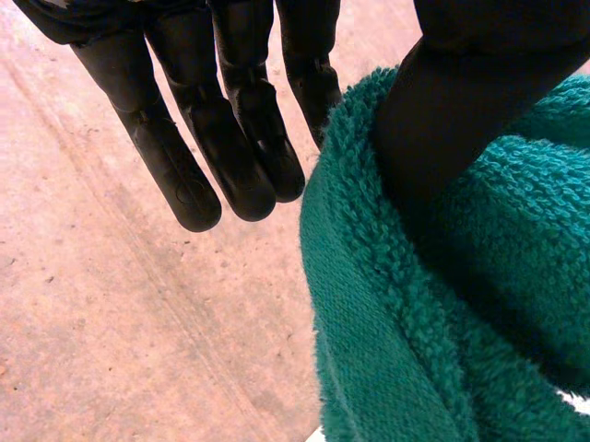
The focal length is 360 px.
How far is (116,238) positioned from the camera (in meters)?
0.622

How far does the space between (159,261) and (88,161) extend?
0.216m

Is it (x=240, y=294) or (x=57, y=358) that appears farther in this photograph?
(x=240, y=294)

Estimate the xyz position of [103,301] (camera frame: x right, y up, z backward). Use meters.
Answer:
(-0.317, -0.128, -0.593)

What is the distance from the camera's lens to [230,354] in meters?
0.648

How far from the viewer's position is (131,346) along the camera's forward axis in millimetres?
592

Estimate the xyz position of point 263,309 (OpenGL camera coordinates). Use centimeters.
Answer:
(-6.2, -16.4, -69.1)

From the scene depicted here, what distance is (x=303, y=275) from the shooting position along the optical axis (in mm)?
739

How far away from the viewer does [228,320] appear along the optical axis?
661 millimetres

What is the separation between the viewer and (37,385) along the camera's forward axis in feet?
1.753

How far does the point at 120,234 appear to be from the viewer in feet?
2.055

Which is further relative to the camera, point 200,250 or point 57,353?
point 200,250

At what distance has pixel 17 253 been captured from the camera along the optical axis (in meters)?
0.563

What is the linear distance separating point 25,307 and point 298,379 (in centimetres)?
47.2

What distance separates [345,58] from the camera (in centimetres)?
92.2

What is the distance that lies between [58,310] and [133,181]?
24.5 cm

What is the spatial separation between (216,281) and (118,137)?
12.63 inches

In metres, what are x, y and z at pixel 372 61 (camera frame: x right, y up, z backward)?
(0.204, 0.433, -0.956)

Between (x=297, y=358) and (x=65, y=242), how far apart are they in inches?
17.96

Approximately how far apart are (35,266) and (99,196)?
0.147 meters
